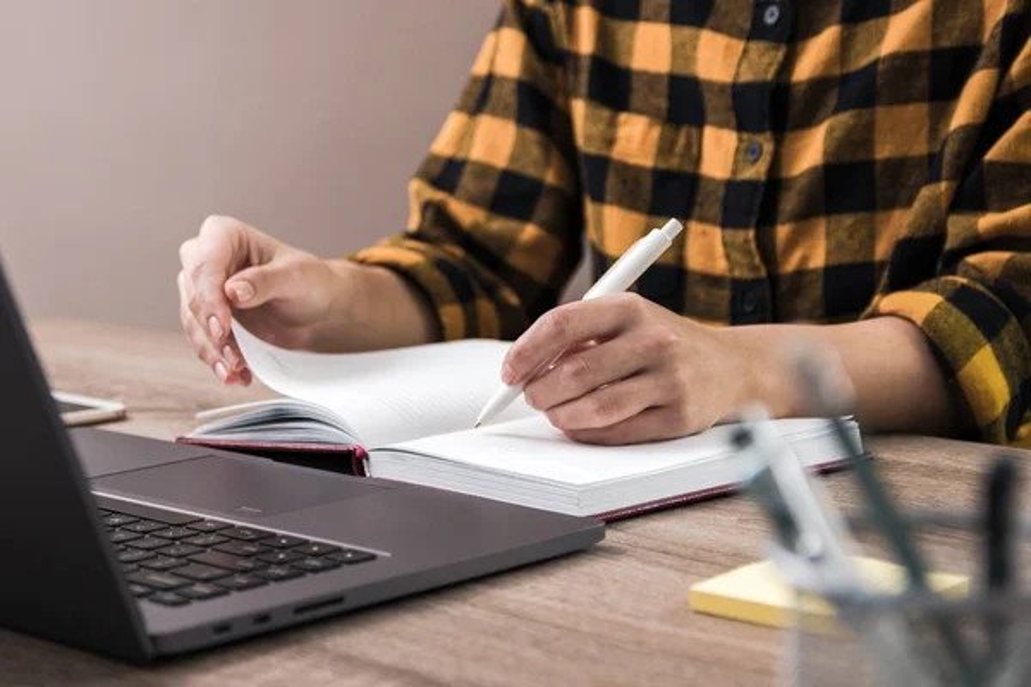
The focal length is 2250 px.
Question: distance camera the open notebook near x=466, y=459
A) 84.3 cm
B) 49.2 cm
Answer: A

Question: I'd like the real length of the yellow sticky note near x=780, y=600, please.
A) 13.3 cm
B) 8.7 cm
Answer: B

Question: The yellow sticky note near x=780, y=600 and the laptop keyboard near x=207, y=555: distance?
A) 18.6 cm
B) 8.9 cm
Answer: A

